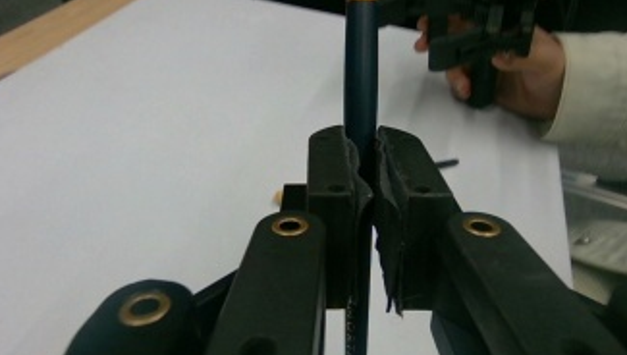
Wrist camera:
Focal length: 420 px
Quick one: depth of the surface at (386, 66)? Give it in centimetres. 45.1 centimetres
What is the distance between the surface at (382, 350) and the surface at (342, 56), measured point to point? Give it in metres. 0.323 metres
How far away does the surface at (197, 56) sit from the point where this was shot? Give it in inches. 17.5 inches
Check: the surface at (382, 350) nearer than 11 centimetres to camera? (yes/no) no
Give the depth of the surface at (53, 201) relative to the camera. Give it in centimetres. 30.0 centimetres
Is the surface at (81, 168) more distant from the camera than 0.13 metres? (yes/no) yes
